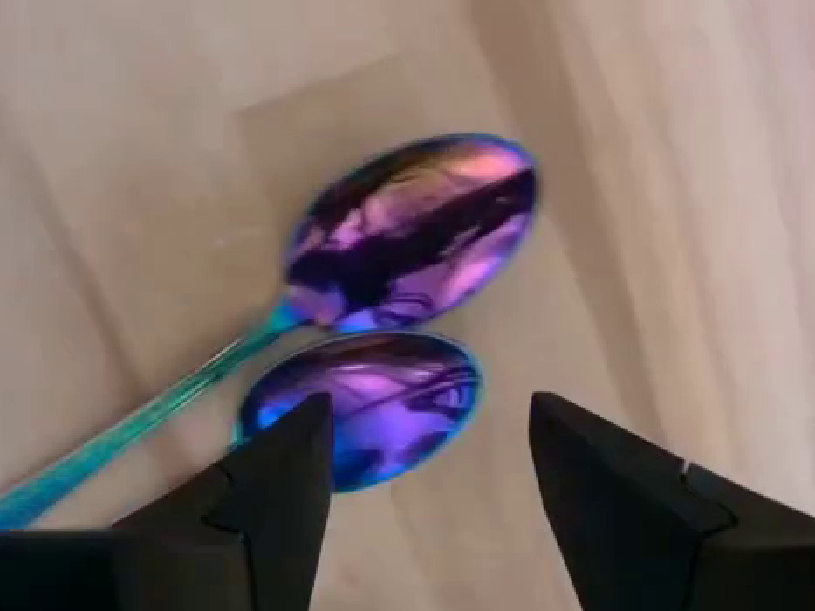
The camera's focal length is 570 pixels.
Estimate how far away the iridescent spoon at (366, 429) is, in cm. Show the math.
Physical size ≈ 3.7 cm
Endpoints: (336, 339), (383, 480)
Size in pixels = √((383 - 336)² + (480 - 339)²) = 149 px
Distance from the camera = focal length × physical size / size in pixels = 570 × 3.7 / 149 = 14.2 cm
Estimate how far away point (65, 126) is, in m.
0.129
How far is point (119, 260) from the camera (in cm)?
13.7
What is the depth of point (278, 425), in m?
0.088
